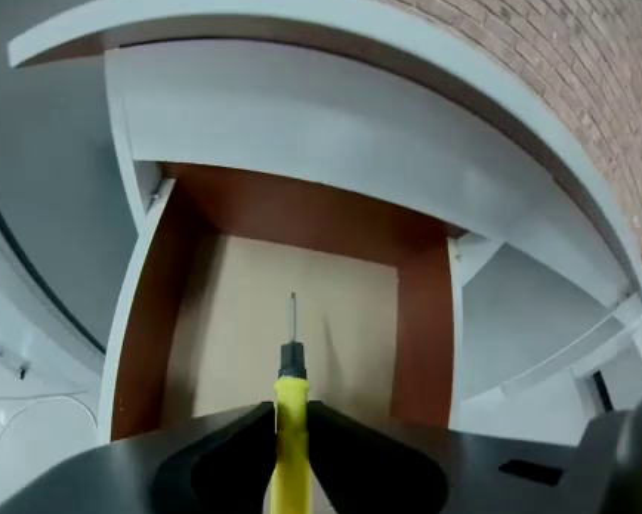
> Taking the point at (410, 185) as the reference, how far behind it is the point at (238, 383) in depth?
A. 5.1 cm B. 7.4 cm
A
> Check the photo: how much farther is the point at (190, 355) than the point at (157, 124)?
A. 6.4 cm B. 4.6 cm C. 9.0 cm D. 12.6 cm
C
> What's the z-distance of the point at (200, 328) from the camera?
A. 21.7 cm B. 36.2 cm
A
